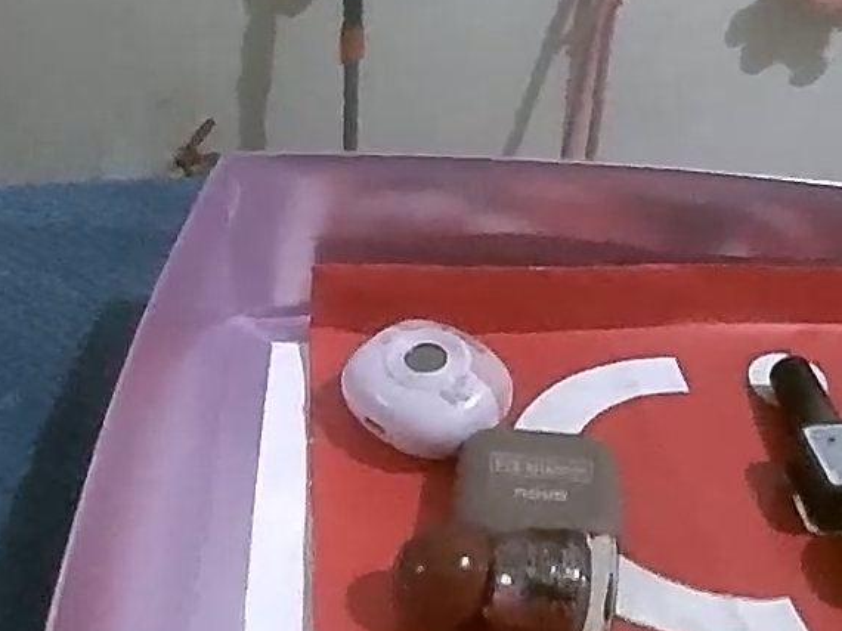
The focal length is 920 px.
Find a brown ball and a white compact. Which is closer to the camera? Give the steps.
Brown ball: pixel (440, 585), depth ≈ 22.2 cm
White compact: pixel (426, 386), depth ≈ 27.9 cm
Compare the depths: 22.2 < 27.9
Closer: brown ball
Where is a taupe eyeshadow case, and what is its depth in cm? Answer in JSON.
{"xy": [544, 485], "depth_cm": 25.6}
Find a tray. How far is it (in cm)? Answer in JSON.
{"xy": [160, 497], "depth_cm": 22.4}
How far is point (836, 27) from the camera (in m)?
1.364
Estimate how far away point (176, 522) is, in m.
0.240
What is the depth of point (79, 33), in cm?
124.2
